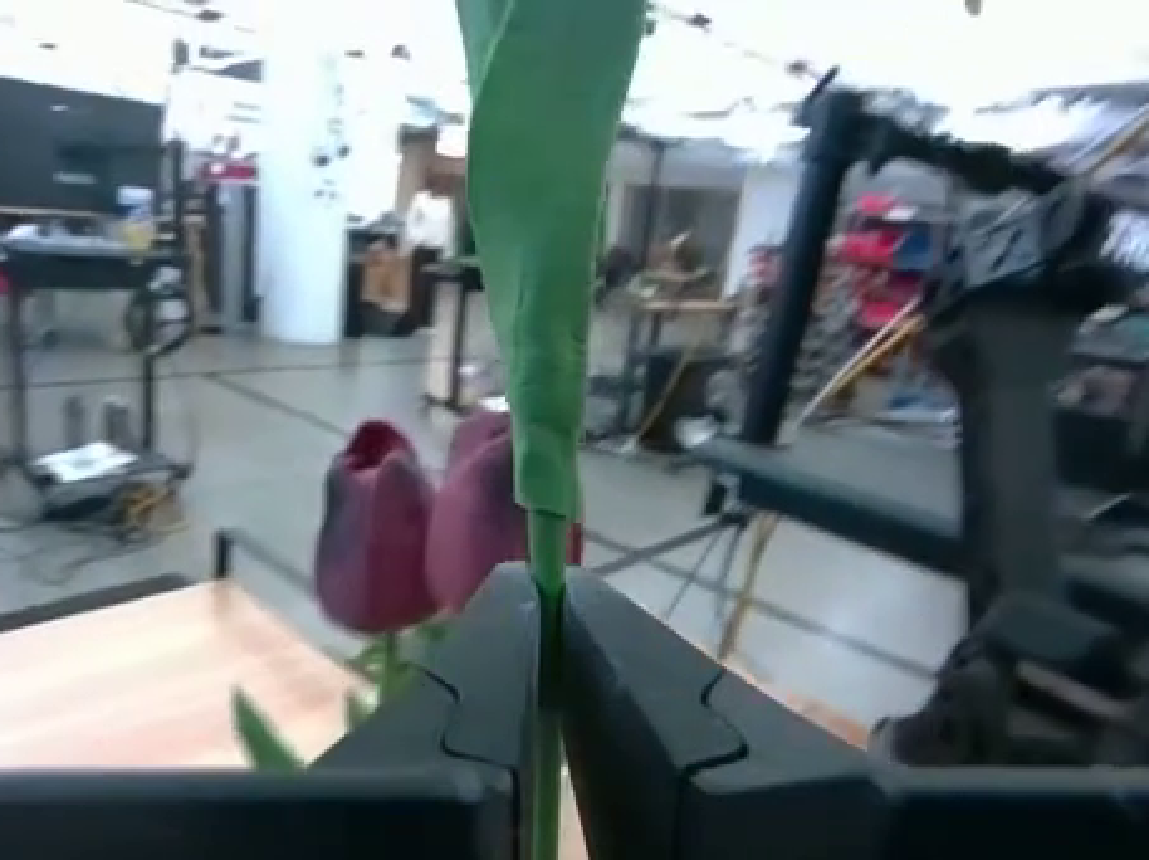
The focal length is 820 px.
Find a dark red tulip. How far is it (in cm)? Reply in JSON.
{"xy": [378, 602], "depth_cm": 18.0}
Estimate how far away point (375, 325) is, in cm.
558.4
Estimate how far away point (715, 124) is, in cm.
467.5
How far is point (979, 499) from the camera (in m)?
0.472
